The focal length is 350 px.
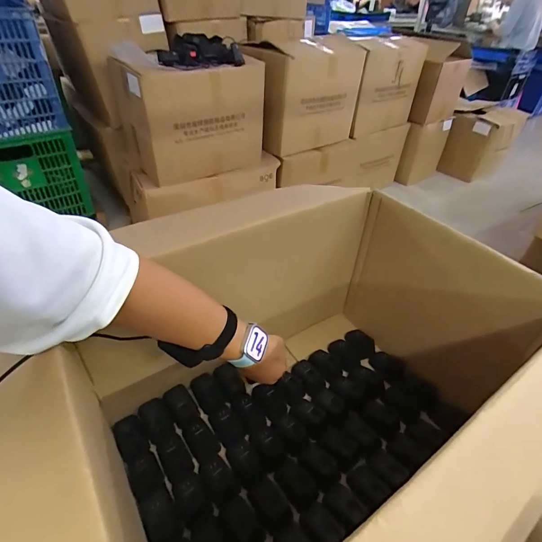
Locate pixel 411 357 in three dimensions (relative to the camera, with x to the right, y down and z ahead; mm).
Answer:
(276, 170, 677)

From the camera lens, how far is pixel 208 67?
119.7cm

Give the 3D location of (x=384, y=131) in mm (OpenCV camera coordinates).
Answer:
(629, -779, 1927)

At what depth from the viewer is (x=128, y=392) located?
0.567 metres

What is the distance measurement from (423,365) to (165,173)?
1122mm

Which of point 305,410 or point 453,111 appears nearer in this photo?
point 305,410

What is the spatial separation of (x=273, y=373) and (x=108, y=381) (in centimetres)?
25.3

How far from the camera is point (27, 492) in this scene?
25.6 cm

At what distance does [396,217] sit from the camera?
2.026ft

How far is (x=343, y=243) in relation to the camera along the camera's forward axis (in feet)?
2.247

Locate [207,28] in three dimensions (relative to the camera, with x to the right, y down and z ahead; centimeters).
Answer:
(-28.7, -110.1, 157.2)

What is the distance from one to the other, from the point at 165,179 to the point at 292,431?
108.8 cm

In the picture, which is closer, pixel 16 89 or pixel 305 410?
pixel 305 410

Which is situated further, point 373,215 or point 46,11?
point 46,11

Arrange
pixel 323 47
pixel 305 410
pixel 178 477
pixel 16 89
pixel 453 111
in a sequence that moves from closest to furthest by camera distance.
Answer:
pixel 178 477, pixel 305 410, pixel 16 89, pixel 323 47, pixel 453 111

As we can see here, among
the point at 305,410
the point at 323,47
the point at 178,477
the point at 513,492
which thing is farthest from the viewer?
the point at 323,47

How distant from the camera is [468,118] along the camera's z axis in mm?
2081

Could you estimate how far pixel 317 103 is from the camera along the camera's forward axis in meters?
1.477

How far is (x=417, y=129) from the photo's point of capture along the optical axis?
2051 millimetres

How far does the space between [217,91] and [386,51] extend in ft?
2.846

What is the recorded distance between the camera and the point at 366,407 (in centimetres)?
66.0

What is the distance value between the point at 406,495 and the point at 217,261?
37.5cm

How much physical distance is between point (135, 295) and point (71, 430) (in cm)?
14.5
